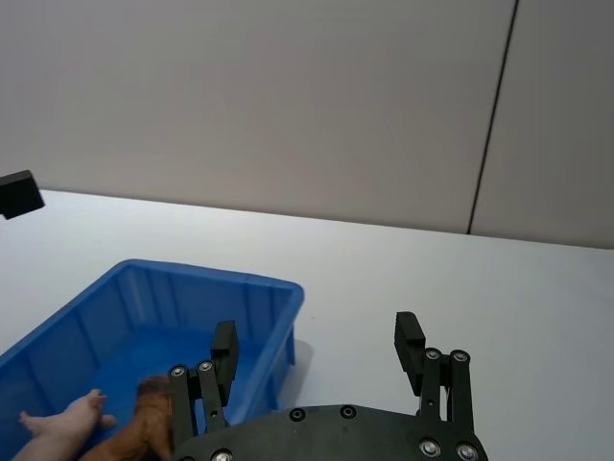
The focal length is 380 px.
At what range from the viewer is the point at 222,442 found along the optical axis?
0.10 metres

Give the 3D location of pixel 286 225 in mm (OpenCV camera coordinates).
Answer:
(-29, -9, 562)

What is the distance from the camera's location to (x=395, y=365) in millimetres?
333

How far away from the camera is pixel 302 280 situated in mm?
444

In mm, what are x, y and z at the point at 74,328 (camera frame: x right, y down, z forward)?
(-183, 78, 296)

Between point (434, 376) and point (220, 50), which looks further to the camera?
point (220, 50)

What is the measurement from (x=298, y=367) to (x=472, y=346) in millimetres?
163

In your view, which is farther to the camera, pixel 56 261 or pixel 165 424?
pixel 56 261

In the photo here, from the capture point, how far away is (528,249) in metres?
0.49

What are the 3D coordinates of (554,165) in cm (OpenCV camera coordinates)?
(30.6, -8.0, 46.1)

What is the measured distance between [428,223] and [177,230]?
36.5 cm

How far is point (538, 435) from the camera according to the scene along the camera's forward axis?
27.4cm

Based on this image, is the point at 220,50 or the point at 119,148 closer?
the point at 220,50

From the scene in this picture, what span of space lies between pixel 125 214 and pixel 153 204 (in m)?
0.05

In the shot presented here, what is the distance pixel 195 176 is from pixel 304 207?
0.18 metres

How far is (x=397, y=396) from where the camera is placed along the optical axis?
1.002 feet

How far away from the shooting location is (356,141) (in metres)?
0.52

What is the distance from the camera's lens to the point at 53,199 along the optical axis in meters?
0.65

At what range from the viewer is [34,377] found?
0.27 meters

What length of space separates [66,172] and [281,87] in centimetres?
43.4

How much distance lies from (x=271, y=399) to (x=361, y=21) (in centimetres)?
42.0

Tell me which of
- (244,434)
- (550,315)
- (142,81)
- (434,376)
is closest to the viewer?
(244,434)

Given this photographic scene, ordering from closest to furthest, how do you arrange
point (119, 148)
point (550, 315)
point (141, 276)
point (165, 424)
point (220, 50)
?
1. point (165, 424)
2. point (141, 276)
3. point (550, 315)
4. point (220, 50)
5. point (119, 148)
